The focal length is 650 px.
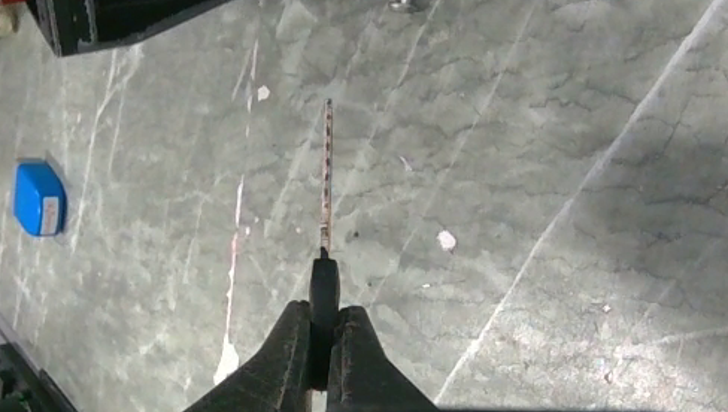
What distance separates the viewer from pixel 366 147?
23.3 cm

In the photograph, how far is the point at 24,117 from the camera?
0.505 meters

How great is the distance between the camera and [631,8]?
16.3 centimetres

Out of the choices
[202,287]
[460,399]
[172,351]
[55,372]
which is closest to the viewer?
[460,399]

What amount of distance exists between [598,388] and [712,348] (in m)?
0.032

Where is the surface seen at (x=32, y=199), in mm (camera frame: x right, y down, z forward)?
(-228, -4, 441)

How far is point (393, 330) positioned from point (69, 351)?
13.13 inches

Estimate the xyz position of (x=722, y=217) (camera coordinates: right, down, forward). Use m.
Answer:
(0.083, 0.003, 0.149)

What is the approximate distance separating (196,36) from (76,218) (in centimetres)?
19.2

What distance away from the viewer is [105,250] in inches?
16.01

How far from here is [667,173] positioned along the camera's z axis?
15.8 cm

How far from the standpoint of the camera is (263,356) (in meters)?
0.106

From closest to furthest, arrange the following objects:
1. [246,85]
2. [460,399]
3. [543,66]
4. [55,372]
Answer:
1. [543,66]
2. [460,399]
3. [246,85]
4. [55,372]

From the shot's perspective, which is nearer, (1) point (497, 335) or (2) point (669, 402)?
(2) point (669, 402)

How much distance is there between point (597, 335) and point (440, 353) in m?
0.056

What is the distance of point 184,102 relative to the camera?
32.3cm

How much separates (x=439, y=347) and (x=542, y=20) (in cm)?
10.5

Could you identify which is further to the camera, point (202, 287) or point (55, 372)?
point (55, 372)

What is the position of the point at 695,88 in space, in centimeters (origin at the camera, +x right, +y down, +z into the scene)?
(7.8, -2.7, 15.3)

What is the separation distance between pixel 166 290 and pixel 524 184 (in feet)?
0.751

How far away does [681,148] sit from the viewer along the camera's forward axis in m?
0.156

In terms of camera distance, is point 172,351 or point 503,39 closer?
point 503,39

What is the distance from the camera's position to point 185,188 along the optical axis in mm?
328
